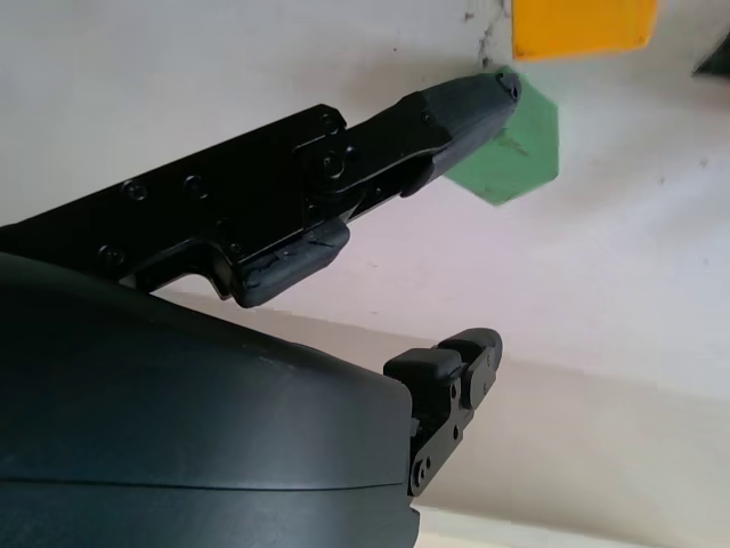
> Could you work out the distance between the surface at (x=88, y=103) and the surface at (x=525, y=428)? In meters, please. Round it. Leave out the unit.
0.65
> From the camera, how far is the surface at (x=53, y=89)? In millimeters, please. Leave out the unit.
305
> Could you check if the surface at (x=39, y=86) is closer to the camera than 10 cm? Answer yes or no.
no
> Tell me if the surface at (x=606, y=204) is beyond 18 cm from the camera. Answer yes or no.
yes
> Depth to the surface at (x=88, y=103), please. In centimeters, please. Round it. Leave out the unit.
31
